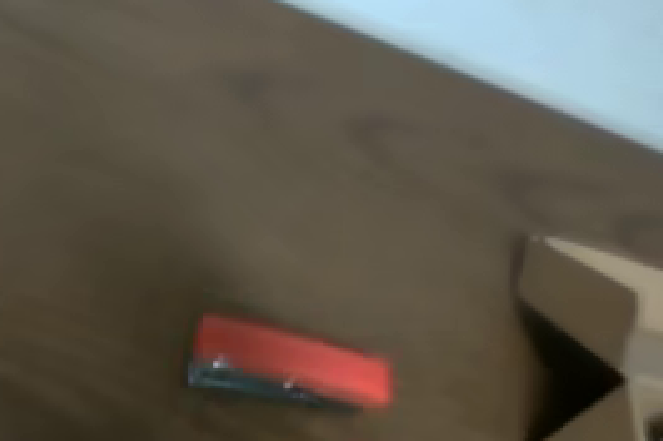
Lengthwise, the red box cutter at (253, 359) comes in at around 10.0 cm.
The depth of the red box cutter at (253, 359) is 38.6 cm.
